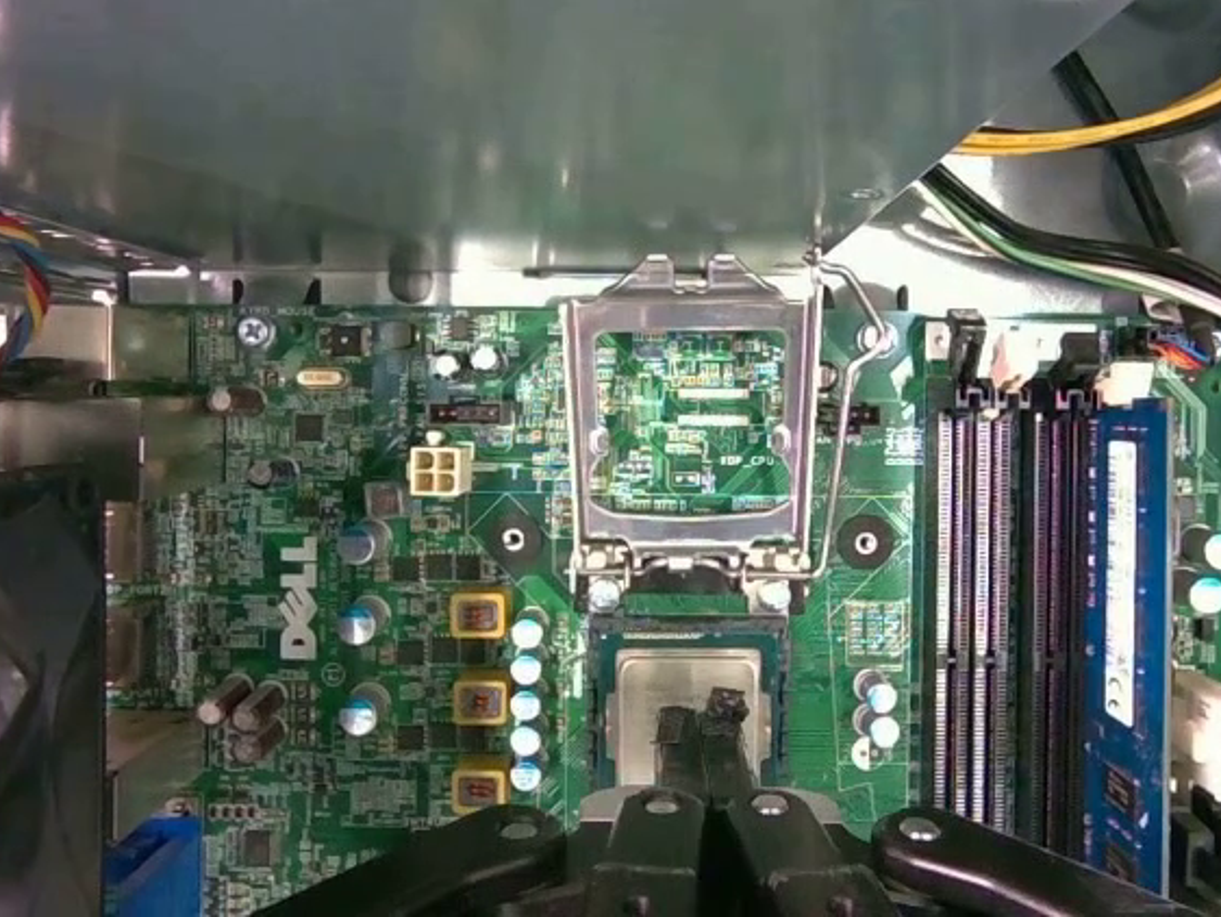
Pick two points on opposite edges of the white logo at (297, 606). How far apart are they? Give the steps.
Real size ≈ 2.4 cm
Opposite edges: (297, 548), (297, 659)
Size in pixels = 659 - 548 = 111 px
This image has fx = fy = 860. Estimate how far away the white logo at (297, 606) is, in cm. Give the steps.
Depth = focal length * real size / size in pixels = 860 * 2.4 / 111 = 18.6 cm
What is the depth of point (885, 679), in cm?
18.3
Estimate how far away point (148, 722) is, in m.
0.174
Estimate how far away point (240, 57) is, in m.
0.072
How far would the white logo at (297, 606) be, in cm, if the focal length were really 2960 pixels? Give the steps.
Depth = focal length * real size / size in pixels = 2960 * 2.4 / 111 = 64.0 cm
